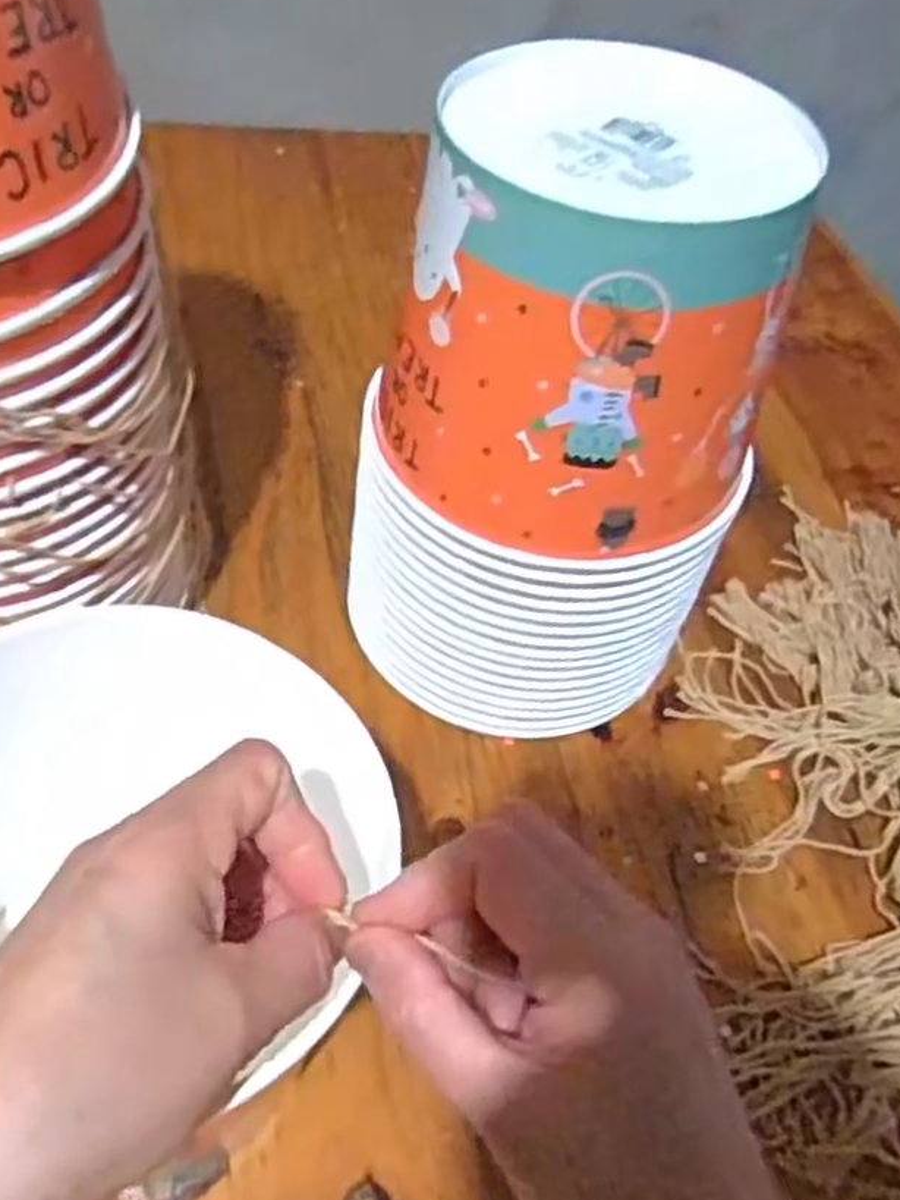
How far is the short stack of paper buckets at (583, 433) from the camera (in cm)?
43.3
